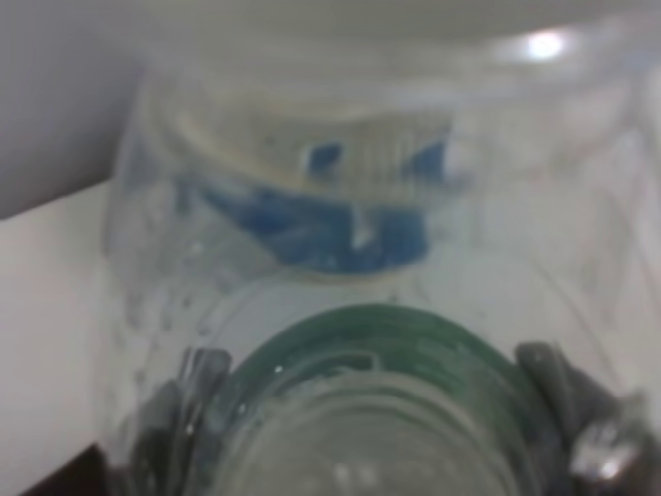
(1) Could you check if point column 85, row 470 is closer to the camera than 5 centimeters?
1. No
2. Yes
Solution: 1
